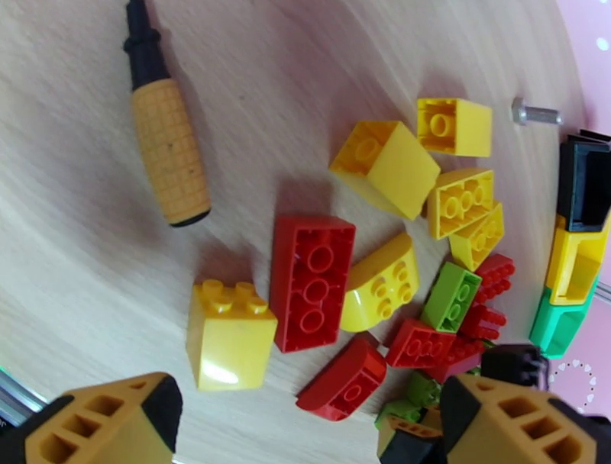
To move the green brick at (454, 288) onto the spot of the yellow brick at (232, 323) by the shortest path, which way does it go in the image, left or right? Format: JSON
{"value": "left"}
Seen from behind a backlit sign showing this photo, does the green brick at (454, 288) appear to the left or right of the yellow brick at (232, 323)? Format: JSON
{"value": "left"}
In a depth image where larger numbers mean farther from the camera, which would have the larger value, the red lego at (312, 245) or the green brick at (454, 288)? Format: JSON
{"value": "the green brick"}
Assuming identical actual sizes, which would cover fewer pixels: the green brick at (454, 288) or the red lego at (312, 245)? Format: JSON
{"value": "the green brick"}
